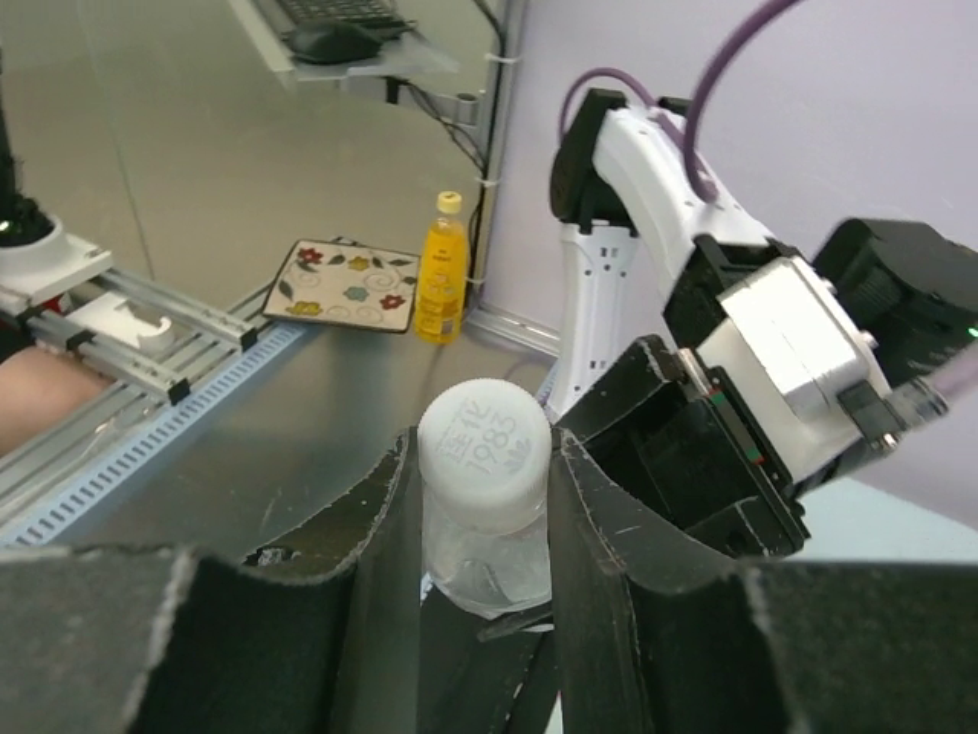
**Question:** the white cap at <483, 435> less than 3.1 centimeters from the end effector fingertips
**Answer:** yep

